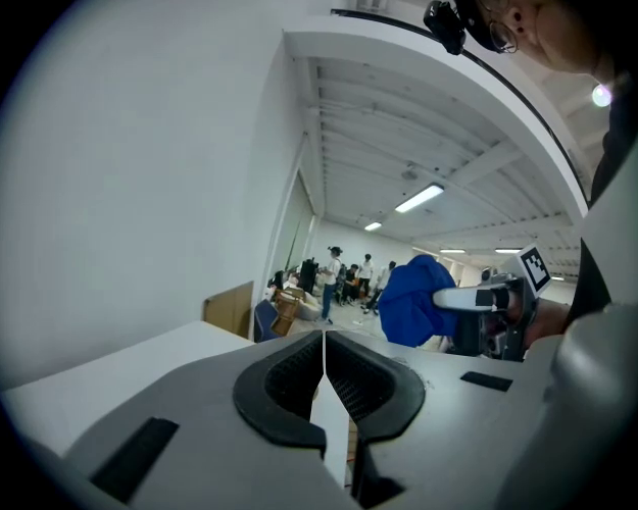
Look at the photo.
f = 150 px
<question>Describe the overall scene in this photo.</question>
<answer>A wide fisheye view shows a large white room with ceiling lights and several people standing in the background. In the foreground are a gripper with black fingers and, to the right, a bunched blue item next to a handheld device with a black-and-white marker. Part of a person wearing glasses can be seen at the top right.</answer>
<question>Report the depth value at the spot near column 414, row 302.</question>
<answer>The depth at the spot near column 414, row 302 is 16cm.</answer>
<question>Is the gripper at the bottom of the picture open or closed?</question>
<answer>The gripper looks closed or nearly so, with its two black fingertips meeting at the top.</answer>
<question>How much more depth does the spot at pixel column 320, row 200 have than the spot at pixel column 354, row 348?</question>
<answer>Taking the spot at pixel column 354, row 348 as the reference, the spot at pixel column 320, row 200 is farther away by 377cm.</answer>
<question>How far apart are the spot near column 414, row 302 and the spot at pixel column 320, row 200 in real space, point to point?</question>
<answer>The direct distance between the spot near column 414, row 302 and the spot at pixel column 320, row 200 works out to 397cm.</answer>
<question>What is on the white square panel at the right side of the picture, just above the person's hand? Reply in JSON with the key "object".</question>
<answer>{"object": "black-and-white square marker"}</answer>
